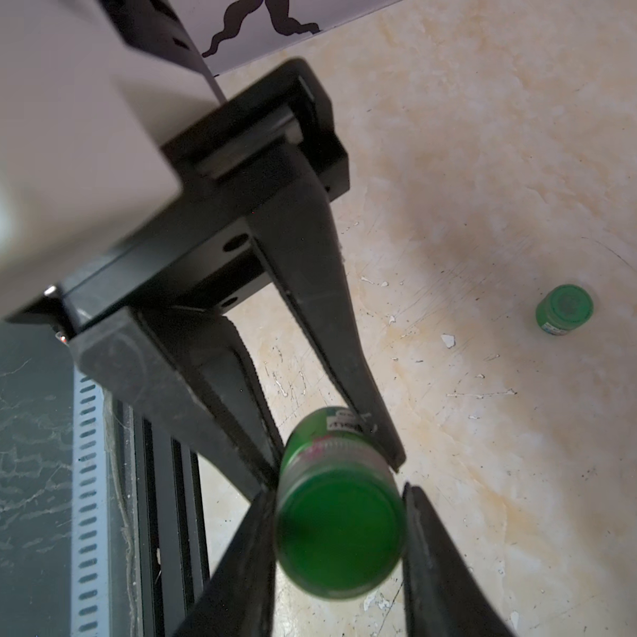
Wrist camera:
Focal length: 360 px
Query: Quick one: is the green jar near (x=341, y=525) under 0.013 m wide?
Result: No.
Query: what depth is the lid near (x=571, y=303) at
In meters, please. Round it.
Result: 0.29 m.
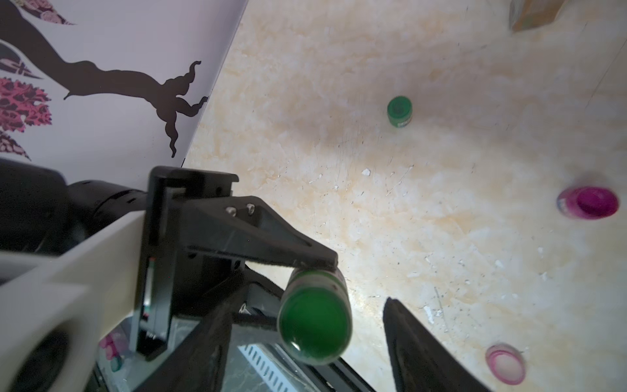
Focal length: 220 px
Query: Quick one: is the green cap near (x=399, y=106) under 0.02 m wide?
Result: No.
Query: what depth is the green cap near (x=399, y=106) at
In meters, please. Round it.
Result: 0.31 m.
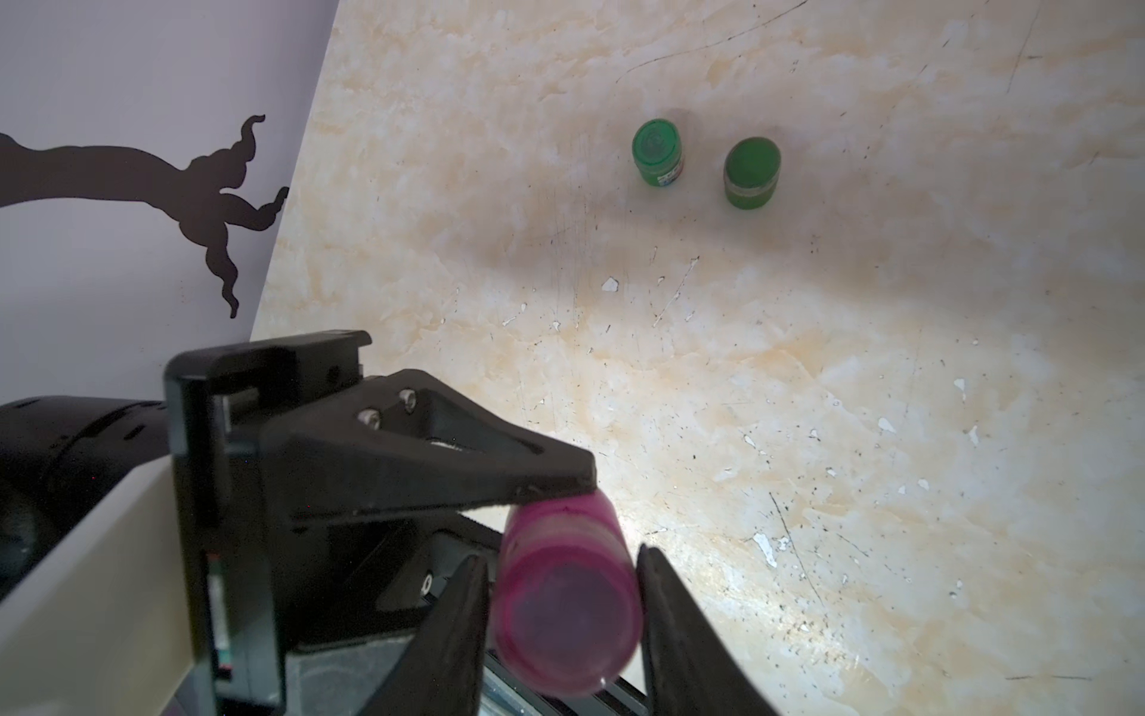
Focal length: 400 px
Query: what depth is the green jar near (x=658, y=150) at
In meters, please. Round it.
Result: 0.28 m.
